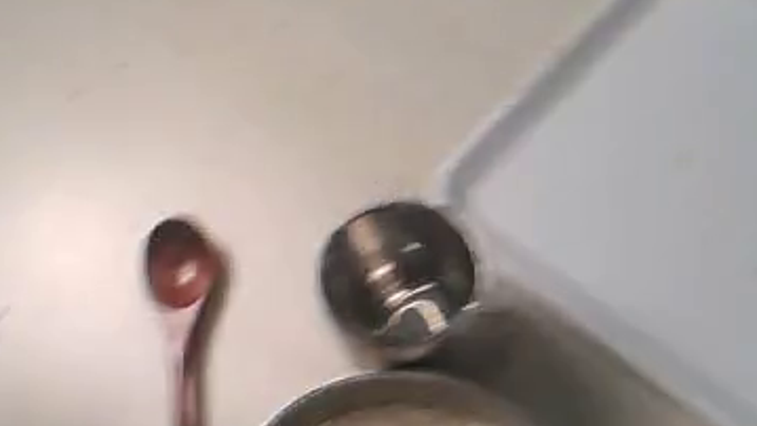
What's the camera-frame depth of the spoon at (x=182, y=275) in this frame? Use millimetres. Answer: 521 millimetres
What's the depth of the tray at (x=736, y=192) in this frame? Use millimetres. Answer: 454 millimetres
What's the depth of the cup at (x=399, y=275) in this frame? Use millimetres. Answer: 420 millimetres
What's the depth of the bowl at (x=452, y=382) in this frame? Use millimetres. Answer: 377 millimetres
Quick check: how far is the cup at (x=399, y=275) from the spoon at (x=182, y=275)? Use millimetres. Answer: 137 millimetres
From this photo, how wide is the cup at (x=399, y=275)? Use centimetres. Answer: 6.0 centimetres
